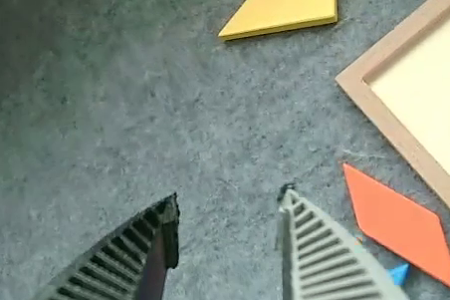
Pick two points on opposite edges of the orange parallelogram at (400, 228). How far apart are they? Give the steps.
Physical size ≈ 2.5 cm
Opposite edges: (387, 249), (416, 203)
Size in the image = √((416 − 387)² + (249 − 203)²) = 54 px
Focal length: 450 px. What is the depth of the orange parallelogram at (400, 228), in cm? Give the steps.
Distance = focal length × physical size ÷ size in the image = 450 × 2.5 ÷ 54 = 20.8 cm
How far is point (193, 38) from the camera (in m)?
0.286
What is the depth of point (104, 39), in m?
0.317
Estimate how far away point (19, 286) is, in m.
0.322
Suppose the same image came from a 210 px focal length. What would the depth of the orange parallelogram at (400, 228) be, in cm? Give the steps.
Distance = focal length × physical size ÷ size in the image = 210 × 2.5 ÷ 54 = 9.7 cm
